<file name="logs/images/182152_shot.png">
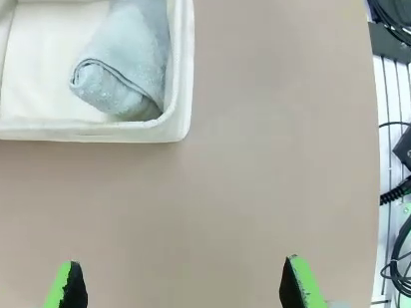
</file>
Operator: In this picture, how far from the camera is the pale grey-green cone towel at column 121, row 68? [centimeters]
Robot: ~30 cm
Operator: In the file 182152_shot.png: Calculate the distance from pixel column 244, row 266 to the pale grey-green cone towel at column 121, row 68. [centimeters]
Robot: ~30 cm
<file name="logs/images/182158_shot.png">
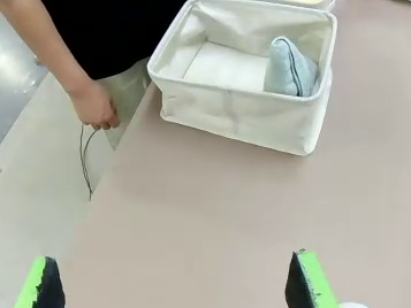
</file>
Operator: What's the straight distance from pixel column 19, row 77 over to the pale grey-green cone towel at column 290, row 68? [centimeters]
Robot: ~189 cm
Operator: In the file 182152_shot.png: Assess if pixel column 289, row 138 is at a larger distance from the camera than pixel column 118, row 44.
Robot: yes
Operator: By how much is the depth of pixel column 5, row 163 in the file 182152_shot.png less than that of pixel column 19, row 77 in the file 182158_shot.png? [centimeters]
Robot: 162 cm
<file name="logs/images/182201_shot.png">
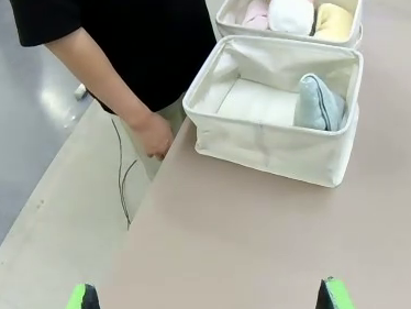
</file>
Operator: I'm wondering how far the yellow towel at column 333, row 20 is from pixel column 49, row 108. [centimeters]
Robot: ~185 cm
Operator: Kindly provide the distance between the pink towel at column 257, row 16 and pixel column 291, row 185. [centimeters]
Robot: ~41 cm
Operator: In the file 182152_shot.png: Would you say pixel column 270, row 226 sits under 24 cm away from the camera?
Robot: no
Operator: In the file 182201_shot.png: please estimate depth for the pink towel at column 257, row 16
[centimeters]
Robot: ~86 cm
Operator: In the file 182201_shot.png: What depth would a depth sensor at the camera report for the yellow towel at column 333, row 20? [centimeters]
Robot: ~79 cm
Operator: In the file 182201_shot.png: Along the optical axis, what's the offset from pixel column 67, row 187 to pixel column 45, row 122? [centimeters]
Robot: ~31 cm
